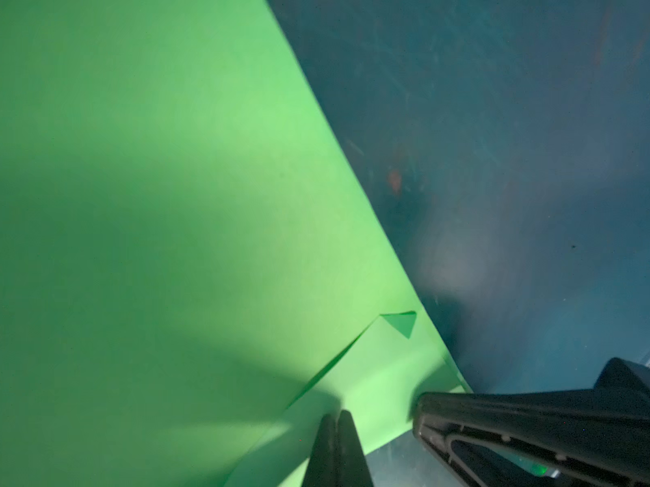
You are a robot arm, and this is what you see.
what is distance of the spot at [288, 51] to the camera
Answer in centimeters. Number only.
6.2
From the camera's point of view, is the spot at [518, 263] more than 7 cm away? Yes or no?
Yes.
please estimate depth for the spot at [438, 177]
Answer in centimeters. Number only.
9.3
